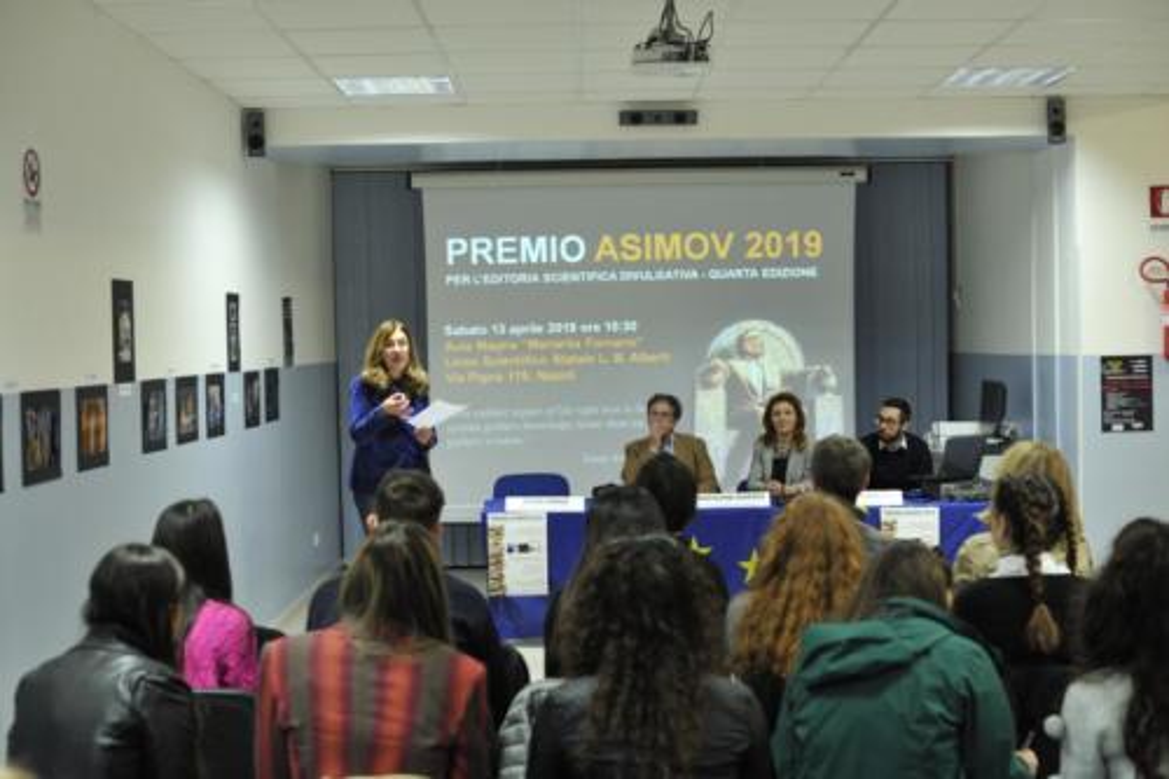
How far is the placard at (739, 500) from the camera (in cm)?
828.3
